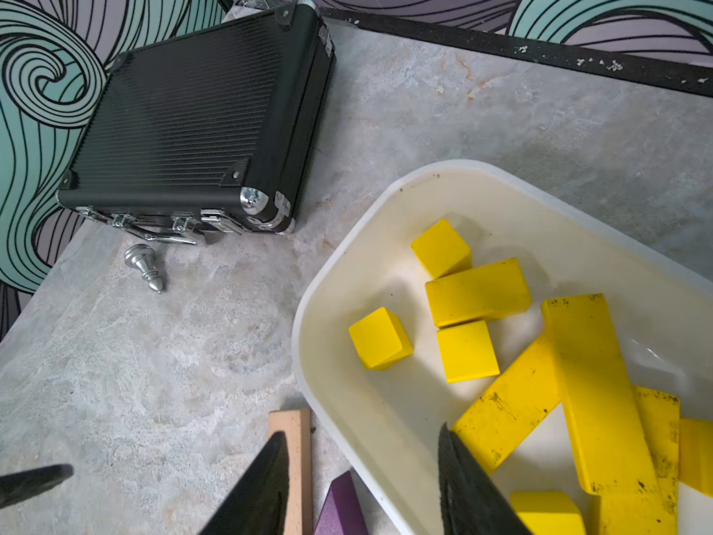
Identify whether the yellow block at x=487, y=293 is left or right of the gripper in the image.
Right.
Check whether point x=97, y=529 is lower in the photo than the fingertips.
Yes.
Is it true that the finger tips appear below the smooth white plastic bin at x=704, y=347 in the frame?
Yes.
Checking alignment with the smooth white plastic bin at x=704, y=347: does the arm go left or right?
Right.
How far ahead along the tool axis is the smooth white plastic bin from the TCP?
2.2 in.
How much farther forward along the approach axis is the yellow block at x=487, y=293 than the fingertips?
4.0 in.
